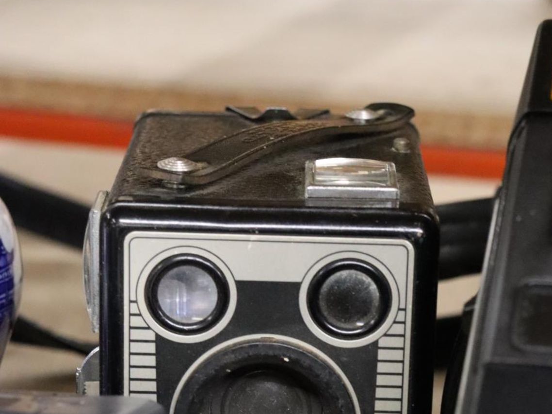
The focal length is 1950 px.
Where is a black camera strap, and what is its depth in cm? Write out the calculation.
Pixel: (275, 140)
Opposite edges: (147, 172), (412, 108)
Size in pixels = √((412 - 147)² + (172 - 108)²) = 273 px
True size ≈ 7.2 cm
Distance = focal length × true size / size in pixels = 1950 × 7.2 / 273 = 51.4 cm
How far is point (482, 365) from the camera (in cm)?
40.8
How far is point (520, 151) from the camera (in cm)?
44.5
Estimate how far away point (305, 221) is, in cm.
47.0
